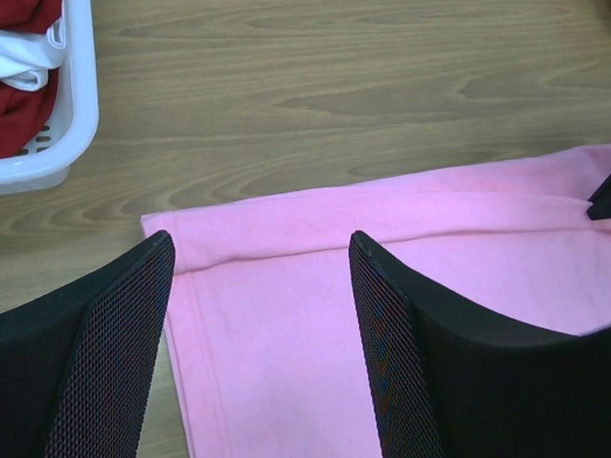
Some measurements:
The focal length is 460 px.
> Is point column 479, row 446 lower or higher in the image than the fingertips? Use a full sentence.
In the image, point column 479, row 446 appears lower than the fingertips.
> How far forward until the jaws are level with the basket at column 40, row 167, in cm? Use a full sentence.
The gripper's remaining advance to be level with the basket at column 40, row 167 is 8.0 cm.
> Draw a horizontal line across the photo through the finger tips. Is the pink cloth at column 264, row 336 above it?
No.
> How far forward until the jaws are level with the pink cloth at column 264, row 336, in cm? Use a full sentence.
The gripper's remaining advance to be level with the pink cloth at column 264, row 336 is 4.5 cm.
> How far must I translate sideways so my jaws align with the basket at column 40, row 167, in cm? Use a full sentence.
The horizontal offset in the image from the tool tip to the basket at column 40, row 167 is 12.0 cm left.
